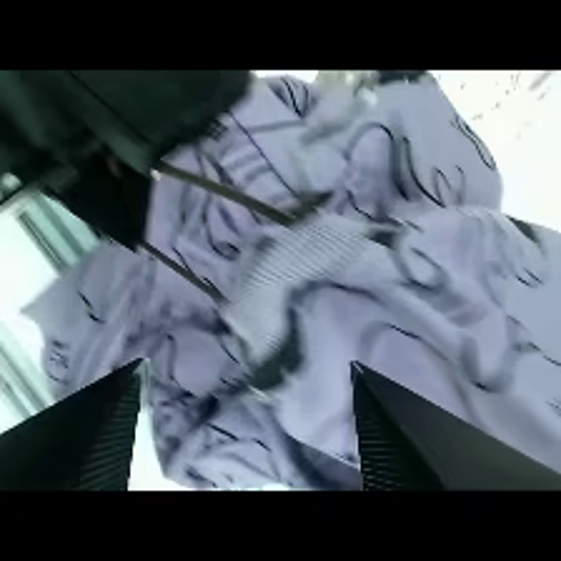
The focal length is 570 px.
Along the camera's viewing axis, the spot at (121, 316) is 41.2 centimeters out.
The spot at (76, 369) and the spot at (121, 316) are 6.7 centimeters apart.
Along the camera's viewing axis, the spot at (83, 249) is 47.8 centimeters out.
